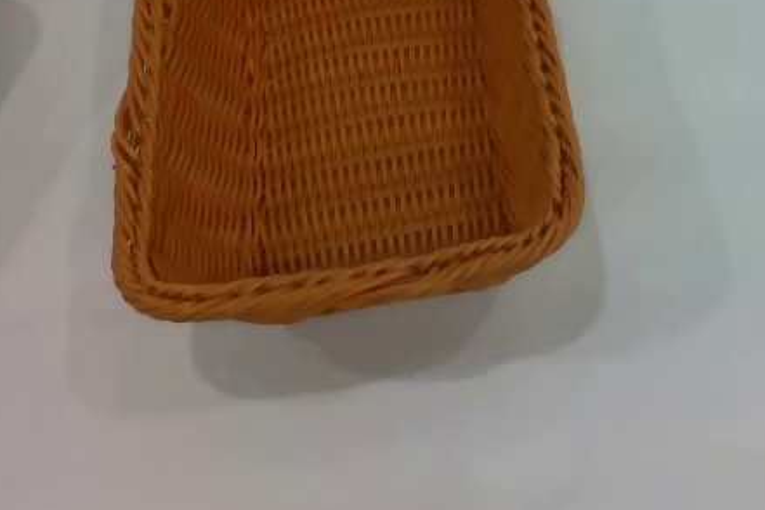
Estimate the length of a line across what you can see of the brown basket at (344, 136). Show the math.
Actual size ≈ 19.4 cm
Opposite edges: (127, 85), (549, 12)
Size in the image = sqrt((549 - 127)^2 + (85 - 12)^2) = 428 px
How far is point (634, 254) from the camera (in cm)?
51.0
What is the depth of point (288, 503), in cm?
45.6
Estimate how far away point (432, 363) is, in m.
0.486
